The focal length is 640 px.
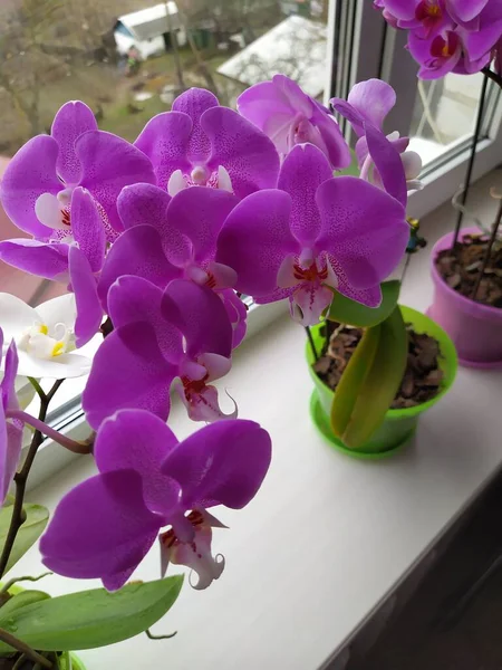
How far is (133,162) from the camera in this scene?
351mm

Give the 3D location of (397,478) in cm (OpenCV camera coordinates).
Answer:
(19, 19, 84)

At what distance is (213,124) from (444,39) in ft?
1.00

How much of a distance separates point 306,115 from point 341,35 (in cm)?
59

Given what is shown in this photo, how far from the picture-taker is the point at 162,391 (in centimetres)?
33

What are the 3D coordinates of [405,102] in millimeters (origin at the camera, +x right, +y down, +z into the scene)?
(249, -375, 1031)

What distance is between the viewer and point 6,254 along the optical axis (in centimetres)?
36

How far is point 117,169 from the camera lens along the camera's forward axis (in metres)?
0.35

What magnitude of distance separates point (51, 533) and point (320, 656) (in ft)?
1.67

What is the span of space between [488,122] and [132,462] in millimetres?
1152

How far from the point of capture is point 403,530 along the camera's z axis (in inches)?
30.9

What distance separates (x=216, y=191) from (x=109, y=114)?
1.63 ft

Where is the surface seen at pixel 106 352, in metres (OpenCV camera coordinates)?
(-0.07, 0.01, 0.30)

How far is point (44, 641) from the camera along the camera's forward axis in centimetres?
41

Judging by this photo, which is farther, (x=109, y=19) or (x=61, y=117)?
(x=109, y=19)

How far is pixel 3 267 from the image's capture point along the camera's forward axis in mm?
738

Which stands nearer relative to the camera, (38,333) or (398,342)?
(38,333)

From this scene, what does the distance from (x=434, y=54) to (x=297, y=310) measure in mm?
328

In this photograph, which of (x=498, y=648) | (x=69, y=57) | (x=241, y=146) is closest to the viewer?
(x=241, y=146)

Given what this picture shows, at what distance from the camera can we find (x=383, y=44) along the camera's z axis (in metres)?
0.92

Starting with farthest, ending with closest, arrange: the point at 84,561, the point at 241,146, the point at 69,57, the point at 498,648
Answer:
the point at 498,648 > the point at 69,57 > the point at 241,146 > the point at 84,561

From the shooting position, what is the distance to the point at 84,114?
374mm

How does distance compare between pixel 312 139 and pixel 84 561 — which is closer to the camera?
pixel 84 561
